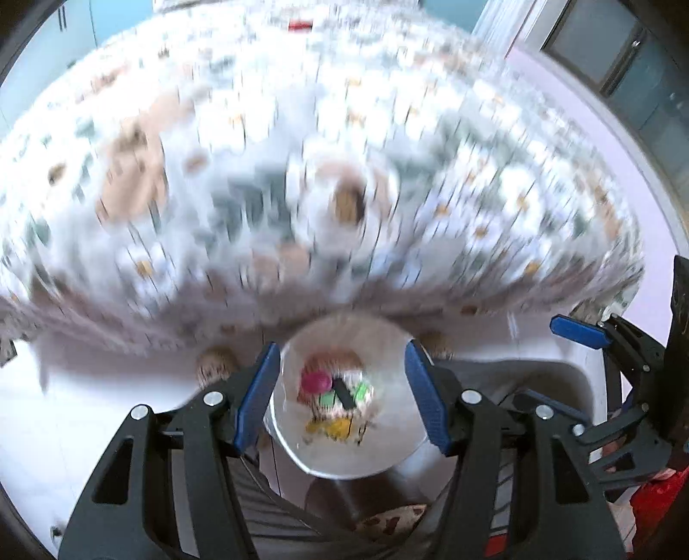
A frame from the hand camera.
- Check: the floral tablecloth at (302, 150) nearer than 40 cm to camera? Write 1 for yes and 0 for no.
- 1
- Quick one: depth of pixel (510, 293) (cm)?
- around 29.2 cm
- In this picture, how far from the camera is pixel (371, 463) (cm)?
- around 32.6 cm
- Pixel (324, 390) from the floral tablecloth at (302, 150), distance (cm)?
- around 52.9 cm
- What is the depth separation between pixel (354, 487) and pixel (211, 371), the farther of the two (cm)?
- around 9.8 cm
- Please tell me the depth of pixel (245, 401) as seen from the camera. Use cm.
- around 7.6 cm
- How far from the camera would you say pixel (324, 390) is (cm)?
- around 57.1 cm
